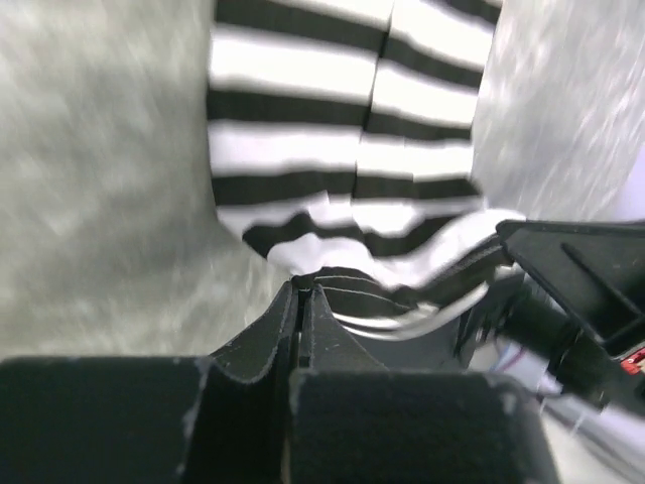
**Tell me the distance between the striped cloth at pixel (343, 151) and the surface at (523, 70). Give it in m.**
0.185

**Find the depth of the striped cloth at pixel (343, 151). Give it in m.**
0.219

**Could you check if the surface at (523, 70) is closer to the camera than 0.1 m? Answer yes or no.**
no

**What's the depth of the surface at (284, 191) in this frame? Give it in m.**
0.201

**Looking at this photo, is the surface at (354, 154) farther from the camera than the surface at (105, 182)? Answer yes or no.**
yes

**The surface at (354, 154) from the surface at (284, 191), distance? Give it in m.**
0.050

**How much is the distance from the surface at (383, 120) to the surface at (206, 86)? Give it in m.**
0.105

